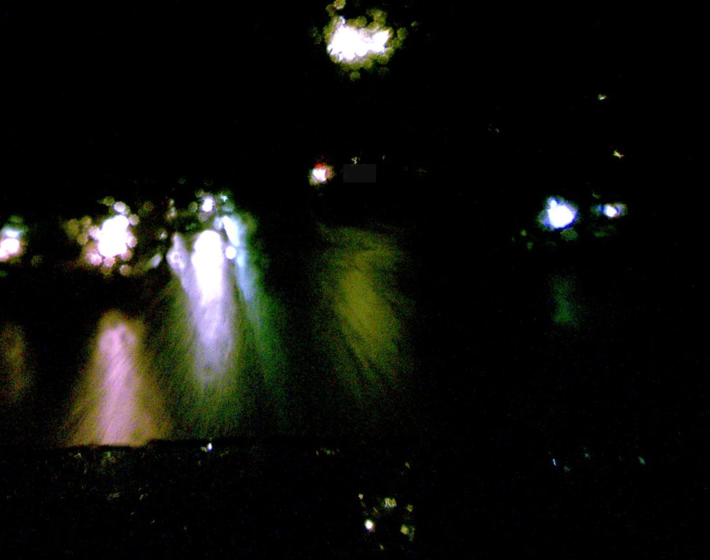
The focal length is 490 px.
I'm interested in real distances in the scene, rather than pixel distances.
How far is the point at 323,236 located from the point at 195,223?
198 inches

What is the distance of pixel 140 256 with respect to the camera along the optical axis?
7.58 metres

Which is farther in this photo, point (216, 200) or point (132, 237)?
point (216, 200)

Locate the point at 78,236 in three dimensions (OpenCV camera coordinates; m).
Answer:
(-3.82, -0.55, 6.28)

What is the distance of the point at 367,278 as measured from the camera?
841 cm

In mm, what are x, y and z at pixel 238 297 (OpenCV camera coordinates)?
(-1661, 274, 7036)

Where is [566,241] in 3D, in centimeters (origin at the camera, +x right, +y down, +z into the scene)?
(372, -75, 964)

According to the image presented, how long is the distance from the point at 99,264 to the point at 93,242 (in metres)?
0.35

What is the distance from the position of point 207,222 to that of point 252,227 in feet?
5.37

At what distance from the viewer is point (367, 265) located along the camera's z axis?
951 centimetres

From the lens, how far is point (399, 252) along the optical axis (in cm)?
1264

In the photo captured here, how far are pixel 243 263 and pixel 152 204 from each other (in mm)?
2330

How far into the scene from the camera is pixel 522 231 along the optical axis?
955 centimetres

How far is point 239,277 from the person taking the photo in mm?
8518

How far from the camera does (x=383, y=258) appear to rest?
10.4m

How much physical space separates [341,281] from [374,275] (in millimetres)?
630

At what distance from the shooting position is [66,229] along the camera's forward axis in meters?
6.33

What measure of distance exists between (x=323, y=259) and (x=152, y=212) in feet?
12.1

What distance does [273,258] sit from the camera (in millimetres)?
10494
